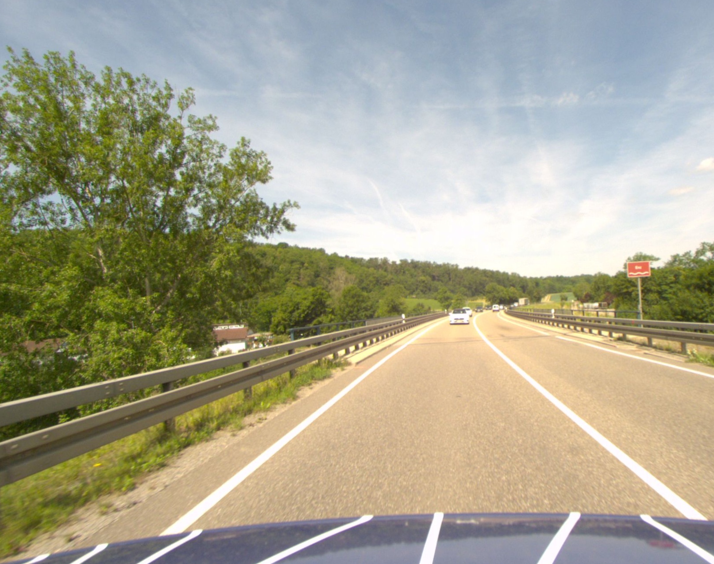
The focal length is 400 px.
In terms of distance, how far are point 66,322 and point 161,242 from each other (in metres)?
7.15

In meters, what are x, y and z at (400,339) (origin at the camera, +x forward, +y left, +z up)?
(20.94, -2.47, -3.03)

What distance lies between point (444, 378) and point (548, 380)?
2.34 metres

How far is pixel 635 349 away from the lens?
12.0m

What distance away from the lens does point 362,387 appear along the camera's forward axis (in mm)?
8748

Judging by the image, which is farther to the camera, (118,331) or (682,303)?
(682,303)

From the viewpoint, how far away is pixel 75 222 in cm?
2668

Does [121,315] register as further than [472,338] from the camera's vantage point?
Yes

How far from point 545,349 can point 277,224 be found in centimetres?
2349

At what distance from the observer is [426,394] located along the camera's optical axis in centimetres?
756

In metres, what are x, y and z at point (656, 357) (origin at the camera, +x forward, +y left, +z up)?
(10.23, -8.83, -2.19)

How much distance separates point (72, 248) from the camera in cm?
2844

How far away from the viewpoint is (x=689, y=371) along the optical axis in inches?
308

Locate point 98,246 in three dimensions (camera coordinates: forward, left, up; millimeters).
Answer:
(28730, 15125, 1943)

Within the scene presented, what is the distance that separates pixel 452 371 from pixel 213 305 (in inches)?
1081

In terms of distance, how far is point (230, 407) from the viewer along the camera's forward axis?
7.34m

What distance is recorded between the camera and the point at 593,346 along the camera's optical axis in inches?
548

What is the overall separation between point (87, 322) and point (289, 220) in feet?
45.3

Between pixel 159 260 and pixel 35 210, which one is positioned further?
pixel 35 210

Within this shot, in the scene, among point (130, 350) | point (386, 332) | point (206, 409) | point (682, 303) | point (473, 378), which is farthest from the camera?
point (682, 303)

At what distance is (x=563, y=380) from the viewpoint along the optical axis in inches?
308

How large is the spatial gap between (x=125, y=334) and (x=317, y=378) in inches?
634

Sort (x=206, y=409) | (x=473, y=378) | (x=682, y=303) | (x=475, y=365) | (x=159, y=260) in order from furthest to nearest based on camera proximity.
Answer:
(x=682, y=303), (x=159, y=260), (x=475, y=365), (x=473, y=378), (x=206, y=409)
